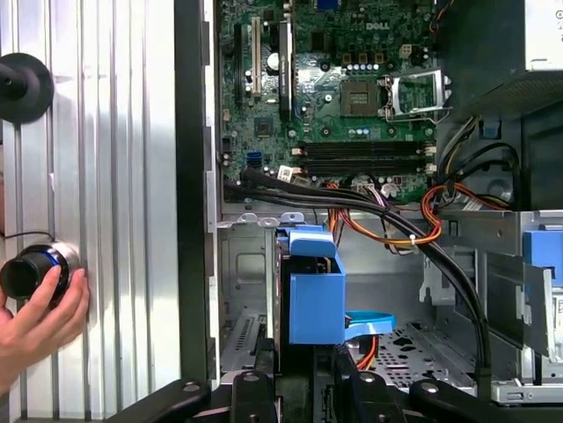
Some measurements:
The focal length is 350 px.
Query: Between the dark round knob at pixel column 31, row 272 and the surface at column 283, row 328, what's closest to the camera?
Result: the surface at column 283, row 328
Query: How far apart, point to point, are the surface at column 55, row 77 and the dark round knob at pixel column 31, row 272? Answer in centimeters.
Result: 23.4 cm
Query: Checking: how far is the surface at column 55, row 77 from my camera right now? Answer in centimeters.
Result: 41.8 cm
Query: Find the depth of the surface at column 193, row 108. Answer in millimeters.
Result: 245 mm
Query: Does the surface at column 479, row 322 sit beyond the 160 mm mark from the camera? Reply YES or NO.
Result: YES
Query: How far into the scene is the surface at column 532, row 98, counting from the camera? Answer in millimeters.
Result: 323 mm
